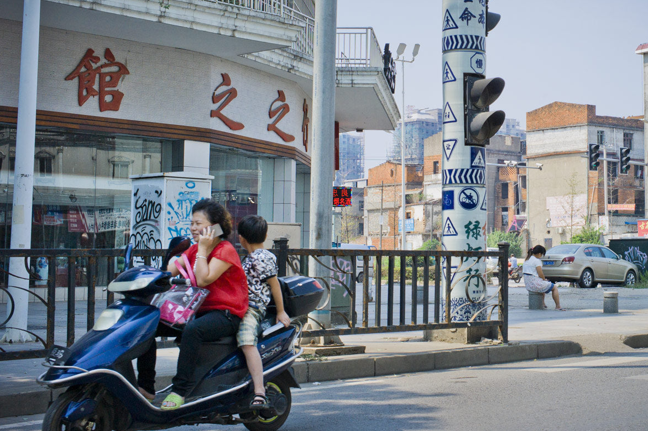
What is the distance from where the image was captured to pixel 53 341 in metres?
7.29

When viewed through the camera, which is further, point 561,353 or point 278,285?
point 561,353

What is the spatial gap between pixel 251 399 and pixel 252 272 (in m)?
0.83

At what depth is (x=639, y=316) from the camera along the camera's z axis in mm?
14243

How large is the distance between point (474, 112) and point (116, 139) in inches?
338

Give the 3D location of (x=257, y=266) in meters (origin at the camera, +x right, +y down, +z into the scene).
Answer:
(-0.45, 0.35, 5.36)

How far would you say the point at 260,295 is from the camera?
5.35 m

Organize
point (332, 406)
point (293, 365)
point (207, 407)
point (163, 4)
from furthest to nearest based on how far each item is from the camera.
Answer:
1. point (163, 4)
2. point (293, 365)
3. point (332, 406)
4. point (207, 407)

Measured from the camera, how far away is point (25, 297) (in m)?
7.82

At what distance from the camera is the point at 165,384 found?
22.7ft

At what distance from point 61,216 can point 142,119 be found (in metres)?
2.40

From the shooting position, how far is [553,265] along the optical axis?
26.7m

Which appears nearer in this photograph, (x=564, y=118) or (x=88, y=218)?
(x=88, y=218)

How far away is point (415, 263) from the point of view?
8.63m

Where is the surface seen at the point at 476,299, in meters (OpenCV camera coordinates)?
(1.90, 1.04, 9.63)

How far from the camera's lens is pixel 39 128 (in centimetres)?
1444

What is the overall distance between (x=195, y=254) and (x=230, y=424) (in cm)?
117

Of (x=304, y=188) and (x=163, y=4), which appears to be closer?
(x=163, y=4)

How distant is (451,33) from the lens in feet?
33.0

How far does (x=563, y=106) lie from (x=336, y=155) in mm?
48921

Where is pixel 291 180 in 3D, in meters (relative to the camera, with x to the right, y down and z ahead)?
(-0.77, -0.84, 18.74)

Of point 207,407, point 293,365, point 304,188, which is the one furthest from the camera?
point 304,188

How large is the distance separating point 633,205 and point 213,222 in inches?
2478
